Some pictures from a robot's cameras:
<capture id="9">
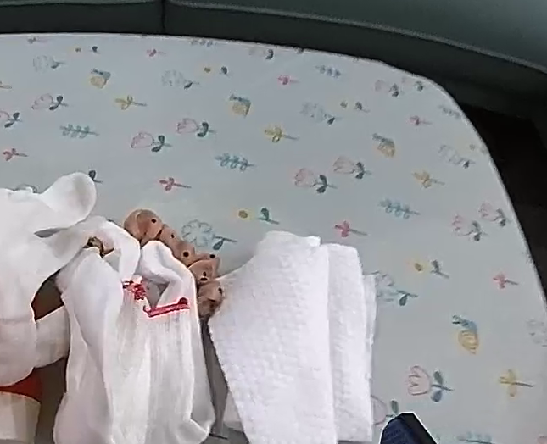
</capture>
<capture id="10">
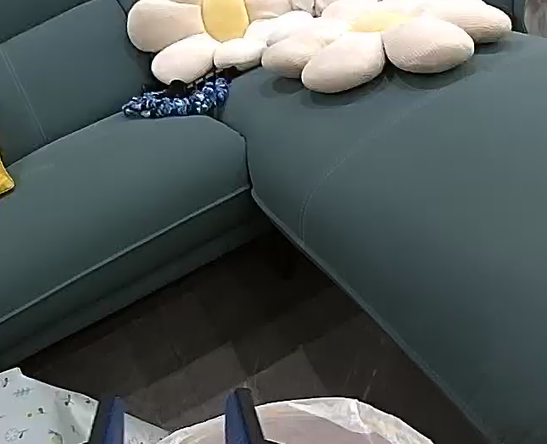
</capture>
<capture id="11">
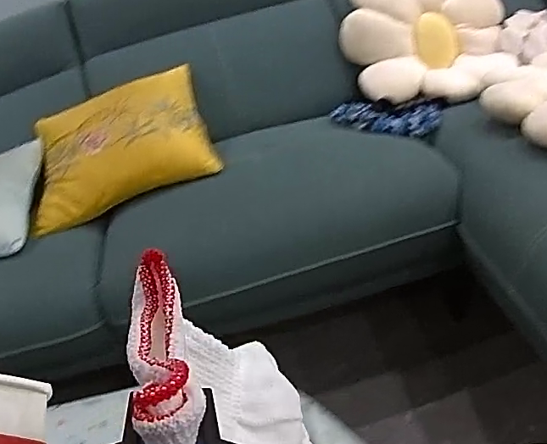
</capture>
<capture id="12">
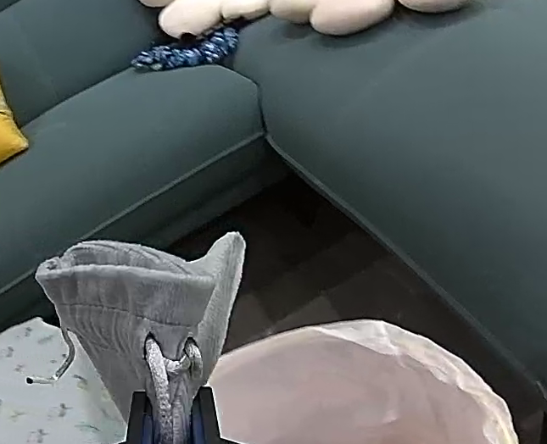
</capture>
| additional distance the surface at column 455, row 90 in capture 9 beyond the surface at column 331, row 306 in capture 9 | 64cm |
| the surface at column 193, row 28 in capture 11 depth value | 138cm |
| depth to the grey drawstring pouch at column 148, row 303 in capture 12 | 11cm |
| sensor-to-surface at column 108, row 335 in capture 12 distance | 12cm |
